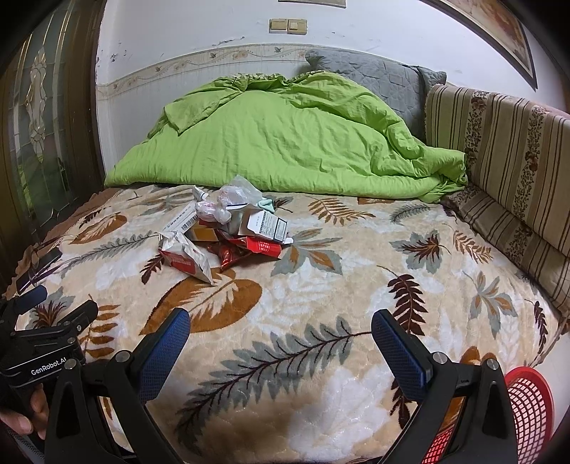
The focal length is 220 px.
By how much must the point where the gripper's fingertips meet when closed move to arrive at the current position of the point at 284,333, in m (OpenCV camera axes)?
(0.002, 0.058, 0.096)

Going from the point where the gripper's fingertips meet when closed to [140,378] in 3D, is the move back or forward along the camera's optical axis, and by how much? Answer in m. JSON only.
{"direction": "back", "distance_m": 0.074}

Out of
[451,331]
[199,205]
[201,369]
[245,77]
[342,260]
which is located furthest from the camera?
[245,77]

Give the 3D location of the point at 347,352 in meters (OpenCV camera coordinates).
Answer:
(0.070, 0.111, 0.203)

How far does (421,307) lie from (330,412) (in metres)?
0.187

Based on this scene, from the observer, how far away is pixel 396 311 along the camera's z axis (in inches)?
9.65

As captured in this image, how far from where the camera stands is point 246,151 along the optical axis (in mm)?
591

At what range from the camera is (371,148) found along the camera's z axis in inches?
25.16

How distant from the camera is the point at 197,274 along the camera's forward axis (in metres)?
0.287

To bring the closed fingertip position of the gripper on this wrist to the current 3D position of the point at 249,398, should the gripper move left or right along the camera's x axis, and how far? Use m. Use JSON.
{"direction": "left", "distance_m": 0.030}

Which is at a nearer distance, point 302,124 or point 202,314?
point 202,314

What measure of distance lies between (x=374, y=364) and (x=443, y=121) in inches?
33.52

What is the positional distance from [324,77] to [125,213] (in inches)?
32.30

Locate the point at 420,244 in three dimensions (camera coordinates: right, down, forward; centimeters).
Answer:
(28.9, -0.5, 38.7)

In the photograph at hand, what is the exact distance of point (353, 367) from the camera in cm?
18.8

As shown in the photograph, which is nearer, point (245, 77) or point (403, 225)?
point (403, 225)

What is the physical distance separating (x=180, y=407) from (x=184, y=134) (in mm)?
712

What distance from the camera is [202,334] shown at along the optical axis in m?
0.217

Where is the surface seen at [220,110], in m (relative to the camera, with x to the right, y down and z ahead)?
(-0.204, -0.458, 0.616)

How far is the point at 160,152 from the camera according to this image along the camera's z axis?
576 mm

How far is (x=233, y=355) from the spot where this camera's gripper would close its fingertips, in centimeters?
11.2

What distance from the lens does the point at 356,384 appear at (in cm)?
17.3

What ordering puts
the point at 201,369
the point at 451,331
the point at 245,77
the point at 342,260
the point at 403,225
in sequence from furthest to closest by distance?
1. the point at 245,77
2. the point at 403,225
3. the point at 342,260
4. the point at 451,331
5. the point at 201,369

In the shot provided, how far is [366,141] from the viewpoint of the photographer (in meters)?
0.638

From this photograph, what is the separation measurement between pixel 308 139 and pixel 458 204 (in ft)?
1.724

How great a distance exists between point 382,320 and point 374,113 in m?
0.795

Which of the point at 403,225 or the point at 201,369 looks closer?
the point at 201,369
